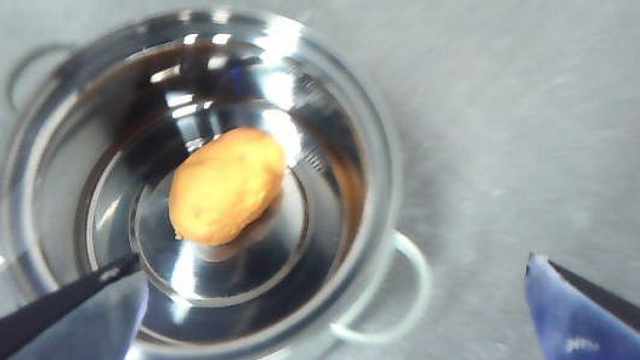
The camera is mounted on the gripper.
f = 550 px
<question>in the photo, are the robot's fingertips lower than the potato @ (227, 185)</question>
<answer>Yes.</answer>
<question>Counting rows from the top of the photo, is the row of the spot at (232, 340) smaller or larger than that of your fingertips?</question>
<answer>The row number is larger for the spot at (232, 340).</answer>
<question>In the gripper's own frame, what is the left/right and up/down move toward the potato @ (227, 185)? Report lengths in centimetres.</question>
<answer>Go 7.3 centimeters to the left and 7.4 centimeters down.</answer>
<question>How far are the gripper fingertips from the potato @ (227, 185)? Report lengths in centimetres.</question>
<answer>24.2 centimeters from the fingertips.</answer>
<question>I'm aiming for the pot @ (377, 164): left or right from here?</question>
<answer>right</answer>
